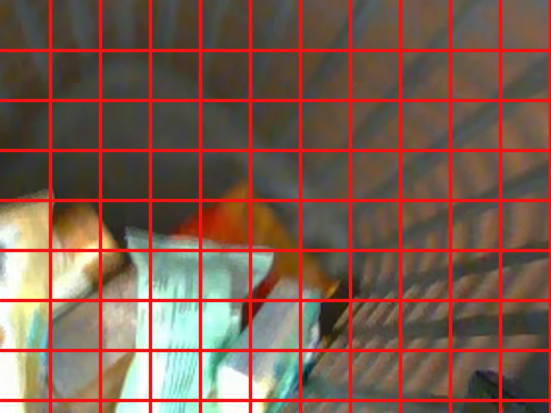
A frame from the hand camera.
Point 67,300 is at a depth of 353 mm.
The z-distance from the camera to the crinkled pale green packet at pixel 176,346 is 325 mm.
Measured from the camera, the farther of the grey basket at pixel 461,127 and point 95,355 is point 95,355.
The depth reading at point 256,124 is 426 mm.
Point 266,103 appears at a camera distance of 401 mm.
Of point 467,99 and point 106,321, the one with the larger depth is point 106,321.
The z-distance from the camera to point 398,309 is 324 mm.
